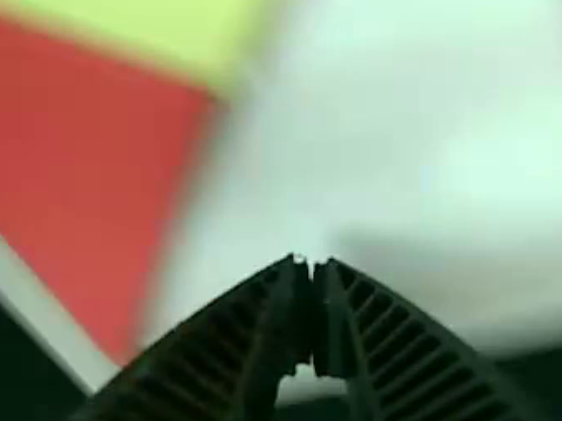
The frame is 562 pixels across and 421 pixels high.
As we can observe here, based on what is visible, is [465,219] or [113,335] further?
[113,335]

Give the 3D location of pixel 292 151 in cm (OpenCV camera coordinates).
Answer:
(0.2, -1.0, 12.7)

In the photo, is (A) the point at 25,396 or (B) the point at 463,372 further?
(A) the point at 25,396

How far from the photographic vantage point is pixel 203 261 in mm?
144

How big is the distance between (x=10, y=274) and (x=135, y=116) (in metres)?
0.05

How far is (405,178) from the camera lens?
0.420 ft

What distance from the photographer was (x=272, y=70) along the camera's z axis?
0.12 metres

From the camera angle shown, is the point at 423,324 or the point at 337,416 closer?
the point at 423,324

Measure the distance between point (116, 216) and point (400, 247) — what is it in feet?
0.17

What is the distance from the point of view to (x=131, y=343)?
0.523 ft

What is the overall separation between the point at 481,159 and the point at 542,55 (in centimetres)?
2.1

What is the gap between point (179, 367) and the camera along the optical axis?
102 mm

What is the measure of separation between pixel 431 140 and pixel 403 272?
2.9 cm

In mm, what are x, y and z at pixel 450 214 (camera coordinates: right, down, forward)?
(30, 1, 132)

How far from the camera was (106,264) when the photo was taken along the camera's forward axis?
14.7cm

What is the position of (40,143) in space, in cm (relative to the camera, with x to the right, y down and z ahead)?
(-4.0, -1.1, 13.2)

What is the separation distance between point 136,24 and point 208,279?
0.05m

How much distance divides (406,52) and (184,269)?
0.06 metres

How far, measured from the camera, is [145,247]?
0.470 feet

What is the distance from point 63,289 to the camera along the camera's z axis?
0.499 ft

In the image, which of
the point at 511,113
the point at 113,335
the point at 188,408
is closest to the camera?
the point at 188,408

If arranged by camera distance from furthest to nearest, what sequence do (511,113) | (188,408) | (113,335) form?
(113,335)
(511,113)
(188,408)

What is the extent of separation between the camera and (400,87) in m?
0.12
